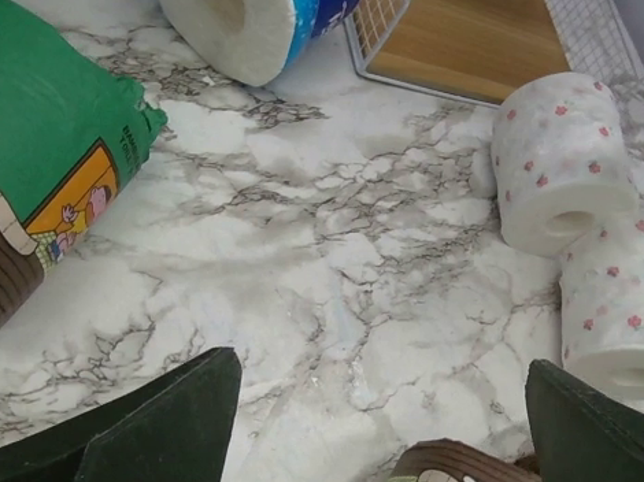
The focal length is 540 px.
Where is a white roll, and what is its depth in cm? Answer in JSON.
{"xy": [633, 308], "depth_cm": 40.0}
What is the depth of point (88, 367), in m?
0.279
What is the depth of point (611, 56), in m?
0.729
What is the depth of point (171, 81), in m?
0.364
